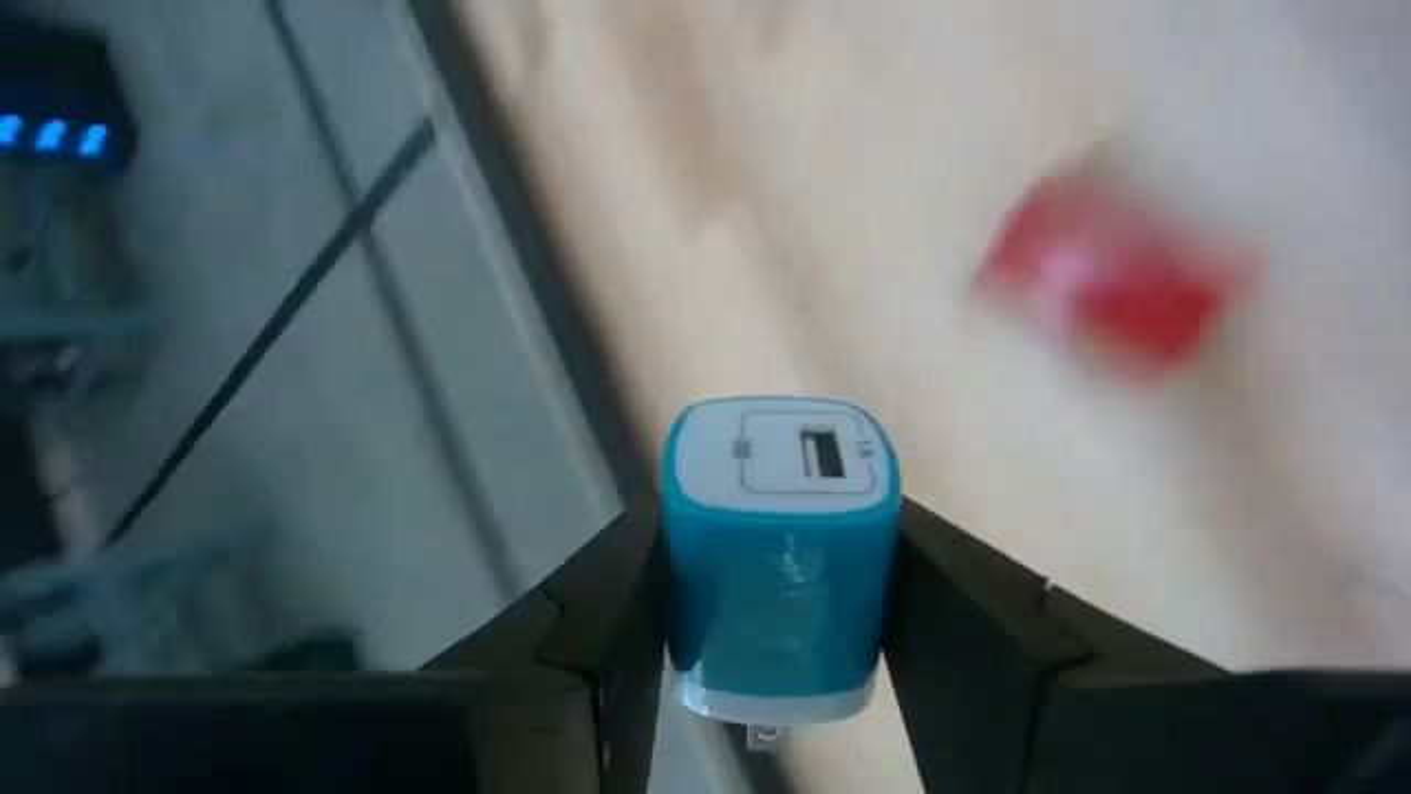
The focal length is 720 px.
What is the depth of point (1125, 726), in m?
0.049
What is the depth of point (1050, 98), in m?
0.223
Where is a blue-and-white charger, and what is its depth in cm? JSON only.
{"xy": [777, 550], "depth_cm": 8.3}
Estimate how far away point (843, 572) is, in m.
0.084
